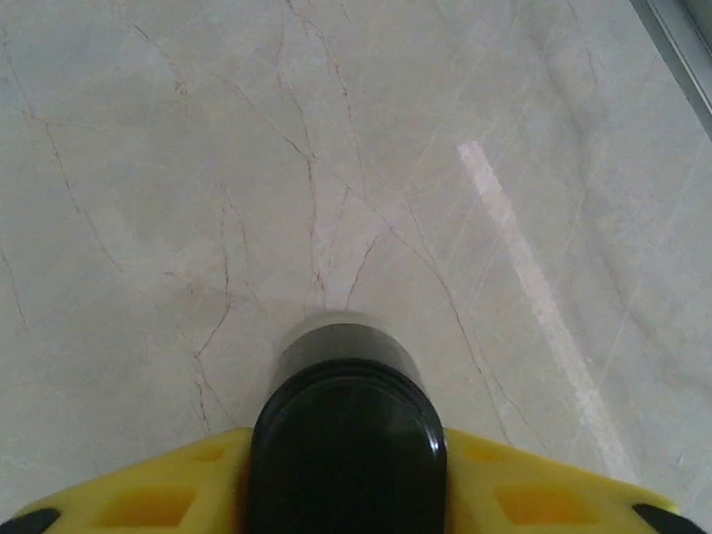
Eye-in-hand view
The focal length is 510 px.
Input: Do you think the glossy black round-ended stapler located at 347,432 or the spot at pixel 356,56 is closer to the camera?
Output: the glossy black round-ended stapler located at 347,432
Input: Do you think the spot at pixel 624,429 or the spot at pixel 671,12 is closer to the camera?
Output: the spot at pixel 624,429
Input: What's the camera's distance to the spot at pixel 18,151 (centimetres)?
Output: approximately 14.2 cm
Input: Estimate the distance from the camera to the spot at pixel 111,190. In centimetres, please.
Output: approximately 14.1 cm
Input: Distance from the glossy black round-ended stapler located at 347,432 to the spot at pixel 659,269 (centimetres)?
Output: approximately 11.9 cm
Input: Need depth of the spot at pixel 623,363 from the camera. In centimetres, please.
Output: approximately 14.1 cm
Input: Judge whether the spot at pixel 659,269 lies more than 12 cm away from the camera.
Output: yep
